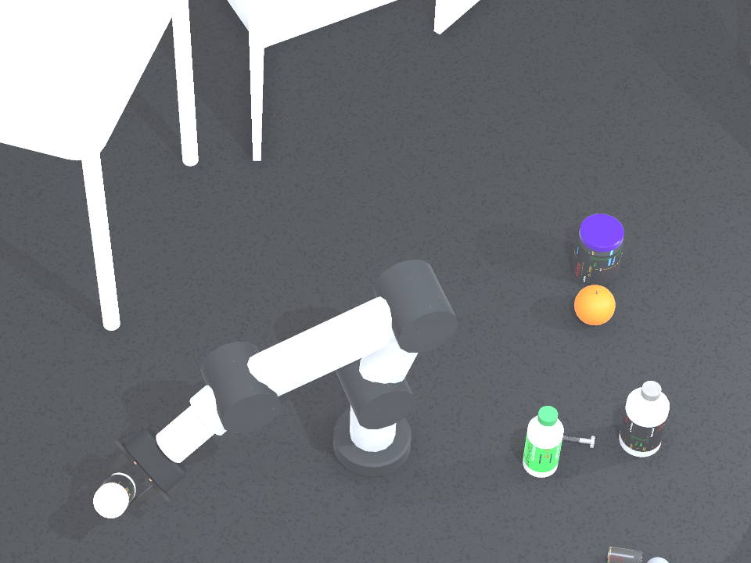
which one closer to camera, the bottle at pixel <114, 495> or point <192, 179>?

That's the bottle at pixel <114, 495>.

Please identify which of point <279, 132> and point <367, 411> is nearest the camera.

Point <367, 411>.

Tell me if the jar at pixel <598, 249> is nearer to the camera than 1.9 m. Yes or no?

no

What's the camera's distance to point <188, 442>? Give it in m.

Estimated at 3.0 m.

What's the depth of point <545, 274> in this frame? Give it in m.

3.5 m from the camera.

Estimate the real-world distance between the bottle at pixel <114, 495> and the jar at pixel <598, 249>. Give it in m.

Straight line: 0.9 m.

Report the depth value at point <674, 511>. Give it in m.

3.2 m.

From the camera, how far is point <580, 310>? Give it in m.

I'd say 3.4 m.

